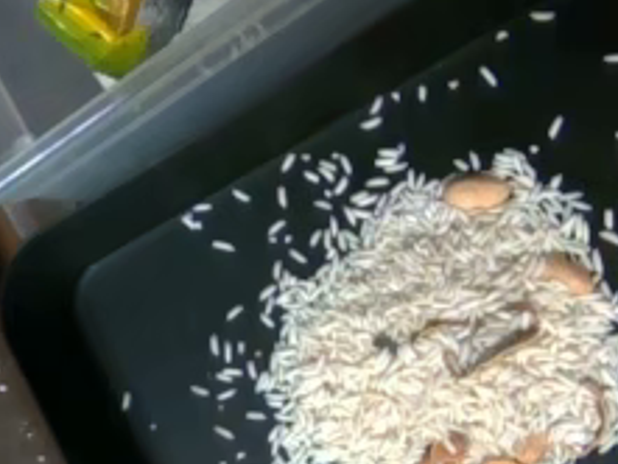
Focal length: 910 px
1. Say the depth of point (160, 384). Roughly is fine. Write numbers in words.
Two hundred ninety-nine millimetres
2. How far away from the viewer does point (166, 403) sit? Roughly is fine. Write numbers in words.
Two hundred ninety-nine millimetres
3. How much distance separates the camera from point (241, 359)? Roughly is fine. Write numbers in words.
Two hundred ninety-six millimetres
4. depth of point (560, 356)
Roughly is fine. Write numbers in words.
Two hundred eighty-two millimetres
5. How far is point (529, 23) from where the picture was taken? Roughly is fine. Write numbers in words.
Two hundred ninety-one millimetres
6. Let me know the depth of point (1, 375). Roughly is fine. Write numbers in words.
Three hundred six millimetres
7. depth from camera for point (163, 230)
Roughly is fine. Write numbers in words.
Three hundred two millimetres
